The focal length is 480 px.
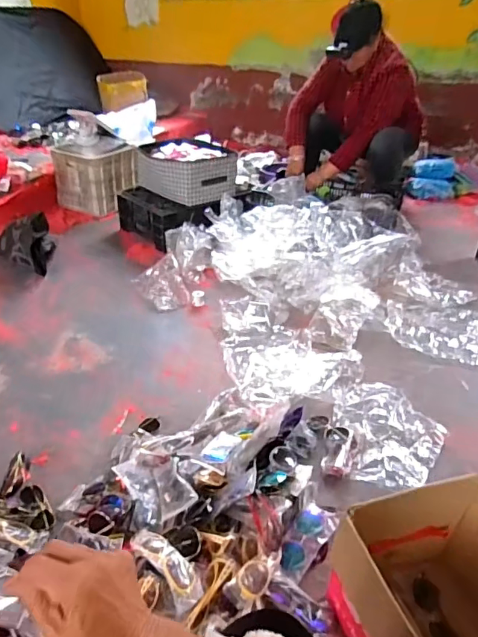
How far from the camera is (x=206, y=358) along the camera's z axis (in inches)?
56.75

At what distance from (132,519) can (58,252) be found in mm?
1662

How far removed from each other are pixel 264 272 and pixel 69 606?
1687 mm

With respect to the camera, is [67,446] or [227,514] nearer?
[227,514]

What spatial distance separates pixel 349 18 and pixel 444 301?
4.135 feet

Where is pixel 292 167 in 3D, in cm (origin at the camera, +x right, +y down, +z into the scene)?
(24.9, -73.1, 247.4)

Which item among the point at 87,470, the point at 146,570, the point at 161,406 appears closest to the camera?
the point at 146,570

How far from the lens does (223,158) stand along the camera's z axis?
2.304m

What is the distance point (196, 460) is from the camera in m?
1.042

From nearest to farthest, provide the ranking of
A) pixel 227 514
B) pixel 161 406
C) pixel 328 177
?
pixel 227 514 < pixel 161 406 < pixel 328 177

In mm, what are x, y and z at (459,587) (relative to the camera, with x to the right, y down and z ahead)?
(426, 524, 937)

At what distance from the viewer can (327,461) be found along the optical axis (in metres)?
1.187

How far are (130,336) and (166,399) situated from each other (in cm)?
38.9

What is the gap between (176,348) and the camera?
5.366ft

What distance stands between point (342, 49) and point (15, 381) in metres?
1.931

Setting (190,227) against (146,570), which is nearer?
(146,570)

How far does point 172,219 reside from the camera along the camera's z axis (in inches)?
87.32

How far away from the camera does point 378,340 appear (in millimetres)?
1622

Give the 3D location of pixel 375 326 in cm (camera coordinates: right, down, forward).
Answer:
(44.9, 3.4, 166.5)

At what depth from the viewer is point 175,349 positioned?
162.9cm

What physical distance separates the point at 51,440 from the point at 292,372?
0.693 metres

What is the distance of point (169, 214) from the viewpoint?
220.1cm

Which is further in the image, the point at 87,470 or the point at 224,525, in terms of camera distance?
the point at 87,470
